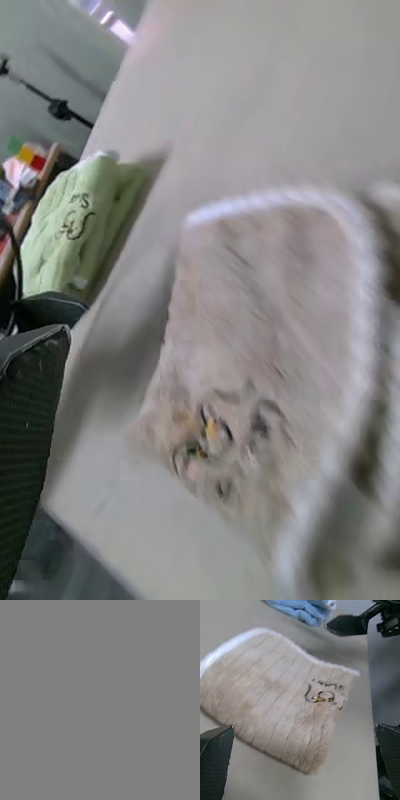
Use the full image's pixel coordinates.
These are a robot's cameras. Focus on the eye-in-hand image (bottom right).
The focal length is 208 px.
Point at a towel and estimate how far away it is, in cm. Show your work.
Position in the image: (269, 698)
Endpoints: (201, 660), (334, 723)
Size in the image = √((334 − 201)² + (723 − 660)²) = 147 px
Actual size ≈ 13.0 cm
Distance from the camera = focal length × actual size ÷ size in the image = 208 × 13.0 ÷ 147 = 18.4 cm
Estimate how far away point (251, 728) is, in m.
0.16
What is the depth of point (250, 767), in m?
0.15
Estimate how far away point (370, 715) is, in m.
0.27
